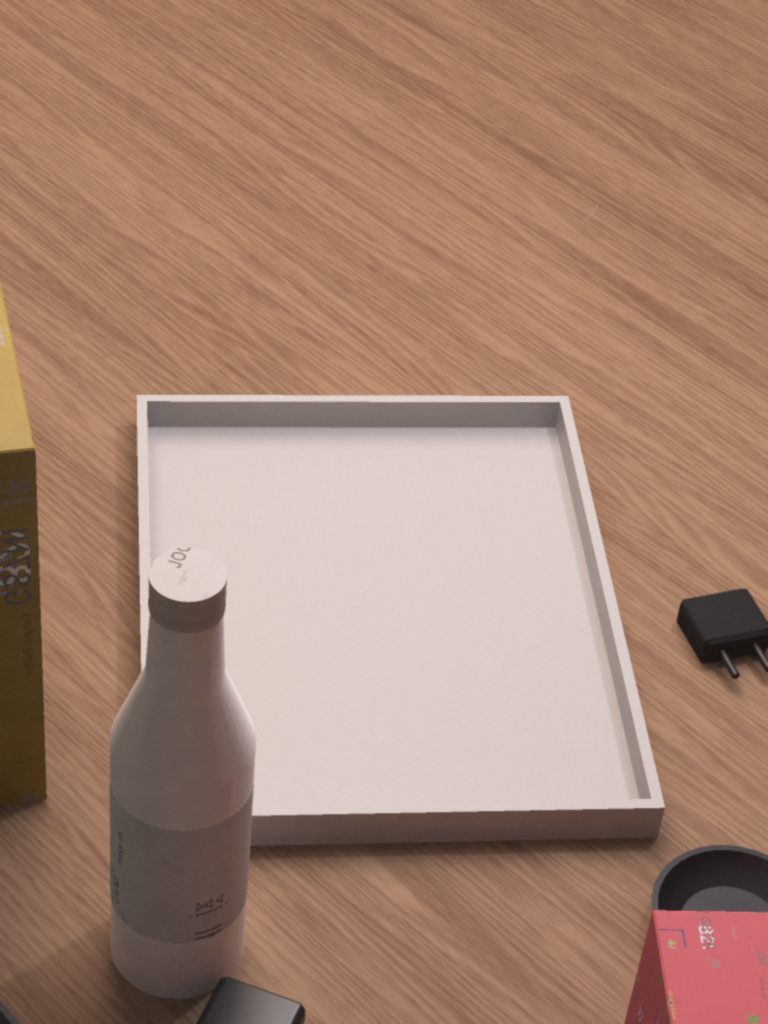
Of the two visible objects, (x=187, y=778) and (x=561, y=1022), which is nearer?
(x=187, y=778)

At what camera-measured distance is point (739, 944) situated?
2.628 feet

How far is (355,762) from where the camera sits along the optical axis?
111.0cm

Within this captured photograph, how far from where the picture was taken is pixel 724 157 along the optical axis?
1.54 meters

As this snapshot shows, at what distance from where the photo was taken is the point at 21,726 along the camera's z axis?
1042mm

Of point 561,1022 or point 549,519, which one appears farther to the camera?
point 549,519

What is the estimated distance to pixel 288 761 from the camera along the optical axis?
3.631ft

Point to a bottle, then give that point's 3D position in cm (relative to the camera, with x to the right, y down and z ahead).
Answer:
(181, 792), at (-8.1, 11.2, 91.1)

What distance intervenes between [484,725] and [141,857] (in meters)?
0.25

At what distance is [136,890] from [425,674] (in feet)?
0.81

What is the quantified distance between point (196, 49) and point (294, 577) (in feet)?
1.76

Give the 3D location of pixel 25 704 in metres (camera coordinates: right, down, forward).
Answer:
(-0.163, 0.087, 1.033)

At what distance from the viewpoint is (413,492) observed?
4.134 feet

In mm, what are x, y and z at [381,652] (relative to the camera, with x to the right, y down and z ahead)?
(-1, 72, 1167)

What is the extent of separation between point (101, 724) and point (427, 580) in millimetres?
197

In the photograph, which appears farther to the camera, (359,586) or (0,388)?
(359,586)

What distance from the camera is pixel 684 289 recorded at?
1427 millimetres

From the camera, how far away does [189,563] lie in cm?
87.5
